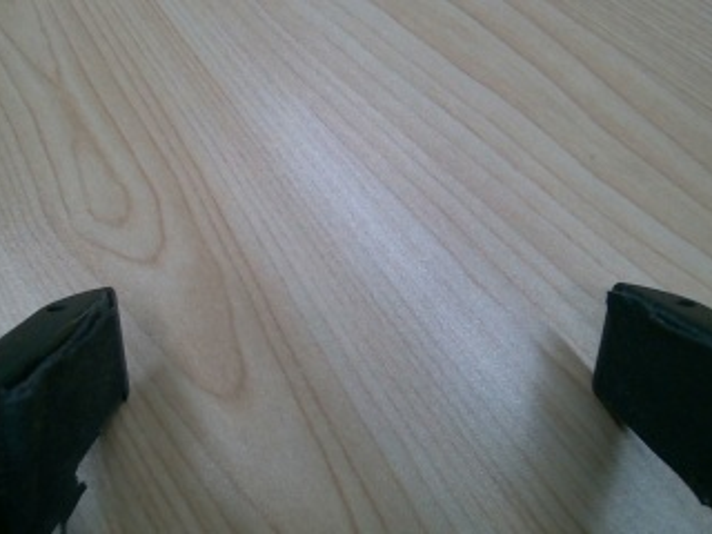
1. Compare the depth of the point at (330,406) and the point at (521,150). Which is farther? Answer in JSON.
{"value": "point at (521,150)"}
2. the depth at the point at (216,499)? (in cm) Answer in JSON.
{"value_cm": 8.5}
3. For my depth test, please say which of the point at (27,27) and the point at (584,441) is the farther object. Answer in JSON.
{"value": "point at (27,27)"}
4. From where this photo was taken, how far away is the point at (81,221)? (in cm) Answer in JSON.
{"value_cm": 10.8}
